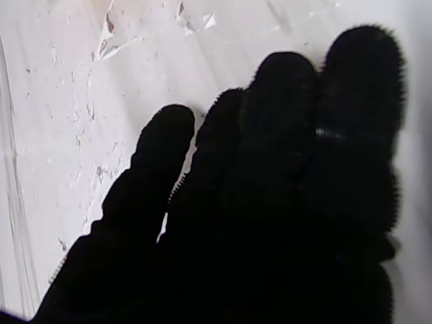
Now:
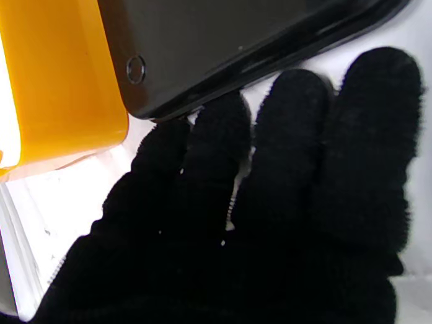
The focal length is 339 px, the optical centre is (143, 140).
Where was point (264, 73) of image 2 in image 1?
out of view
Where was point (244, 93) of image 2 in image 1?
out of view
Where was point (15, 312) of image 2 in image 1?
out of view
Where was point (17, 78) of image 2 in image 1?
out of view
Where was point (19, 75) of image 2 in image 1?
out of view
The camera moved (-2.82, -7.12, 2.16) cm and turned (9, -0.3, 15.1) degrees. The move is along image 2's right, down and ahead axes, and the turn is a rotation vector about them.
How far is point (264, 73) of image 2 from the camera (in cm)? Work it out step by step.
Same point in image 1: out of view, so can't triangulate
Depth by eye ≈ 12.4 cm
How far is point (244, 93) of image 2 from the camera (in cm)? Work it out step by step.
Same point in image 1: out of view, so can't triangulate
Depth by eye ≈ 13.7 cm
